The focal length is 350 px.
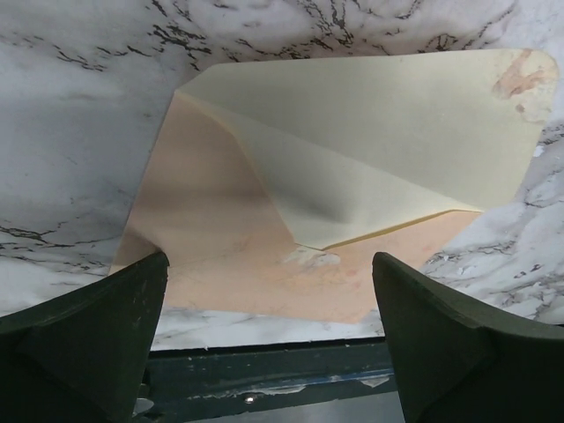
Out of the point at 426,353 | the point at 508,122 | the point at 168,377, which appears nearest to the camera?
the point at 426,353

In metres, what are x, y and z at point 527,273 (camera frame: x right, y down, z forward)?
(0.179, 0.043, 0.252)

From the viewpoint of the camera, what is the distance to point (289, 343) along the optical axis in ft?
0.811

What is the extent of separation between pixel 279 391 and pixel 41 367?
268 mm

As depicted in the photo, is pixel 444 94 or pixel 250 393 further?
pixel 250 393

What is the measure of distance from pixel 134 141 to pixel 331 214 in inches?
3.36

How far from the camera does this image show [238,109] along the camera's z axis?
108 millimetres

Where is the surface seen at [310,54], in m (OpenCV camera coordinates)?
(0.008, -0.047, 0.101)

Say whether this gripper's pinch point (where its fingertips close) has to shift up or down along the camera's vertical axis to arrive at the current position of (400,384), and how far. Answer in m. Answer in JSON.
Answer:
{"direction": "down", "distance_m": 0.037}

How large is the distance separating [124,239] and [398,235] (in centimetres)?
12.9

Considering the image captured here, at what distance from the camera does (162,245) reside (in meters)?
0.144

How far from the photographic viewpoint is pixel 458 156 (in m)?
0.143

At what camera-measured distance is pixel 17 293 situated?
14.6cm

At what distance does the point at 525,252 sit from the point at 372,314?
10.9 cm

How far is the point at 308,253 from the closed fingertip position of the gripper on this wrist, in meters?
0.029

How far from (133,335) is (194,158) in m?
0.062

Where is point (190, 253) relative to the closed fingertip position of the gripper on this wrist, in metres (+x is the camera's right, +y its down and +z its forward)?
(-0.035, -0.002, 0.003)

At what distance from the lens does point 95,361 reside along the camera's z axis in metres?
0.091

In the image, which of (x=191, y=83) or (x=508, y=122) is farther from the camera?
(x=508, y=122)

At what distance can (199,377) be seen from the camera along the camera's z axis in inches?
9.88

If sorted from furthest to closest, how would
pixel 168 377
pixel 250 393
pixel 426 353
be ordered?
pixel 250 393, pixel 168 377, pixel 426 353

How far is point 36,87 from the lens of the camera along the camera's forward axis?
9.1cm

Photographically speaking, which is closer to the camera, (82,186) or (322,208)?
(82,186)

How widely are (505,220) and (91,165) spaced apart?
20.4cm

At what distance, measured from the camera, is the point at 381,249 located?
0.604ft

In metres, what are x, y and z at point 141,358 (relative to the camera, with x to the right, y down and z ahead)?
(-0.051, 0.050, 0.121)

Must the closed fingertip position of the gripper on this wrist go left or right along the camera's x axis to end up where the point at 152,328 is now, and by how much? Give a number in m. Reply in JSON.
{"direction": "left", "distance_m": 0.043}
